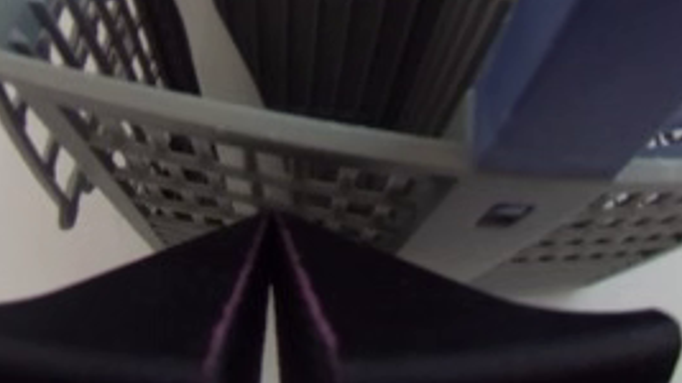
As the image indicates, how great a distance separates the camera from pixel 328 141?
0.277 feet

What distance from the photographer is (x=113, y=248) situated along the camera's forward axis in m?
0.171

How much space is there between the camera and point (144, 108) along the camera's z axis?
0.270 feet

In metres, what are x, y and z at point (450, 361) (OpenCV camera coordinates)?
(0.009, 0.013, 0.043)

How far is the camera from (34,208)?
17.2 centimetres

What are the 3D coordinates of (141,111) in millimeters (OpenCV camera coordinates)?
(-30, -12, 83)

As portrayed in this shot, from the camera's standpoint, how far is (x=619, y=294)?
18.2 centimetres

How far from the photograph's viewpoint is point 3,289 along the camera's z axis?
16.2 cm

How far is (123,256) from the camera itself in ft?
0.561

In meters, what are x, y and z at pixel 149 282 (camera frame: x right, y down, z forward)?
(-0.022, 0.011, 0.065)

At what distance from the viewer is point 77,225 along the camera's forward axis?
173mm

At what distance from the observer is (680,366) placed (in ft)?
0.573
